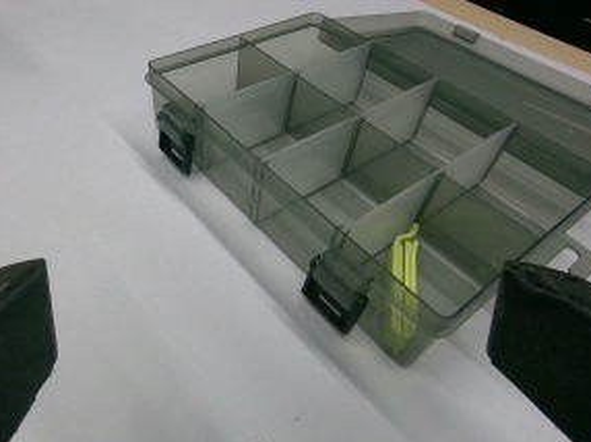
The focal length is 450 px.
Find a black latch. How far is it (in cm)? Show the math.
Position in the image: (176, 139)
Endpoints: (173, 107), (179, 167)
Apparent size = √((179 - 173)² + (167 - 107)²) = 60 px
Real size ≈ 3.2 cm
Depth = focal length × real size / apparent size = 450 × 3.2 / 60 = 24.0 cm
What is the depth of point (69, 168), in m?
0.245
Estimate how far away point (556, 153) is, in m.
0.211
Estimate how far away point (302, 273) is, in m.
0.208
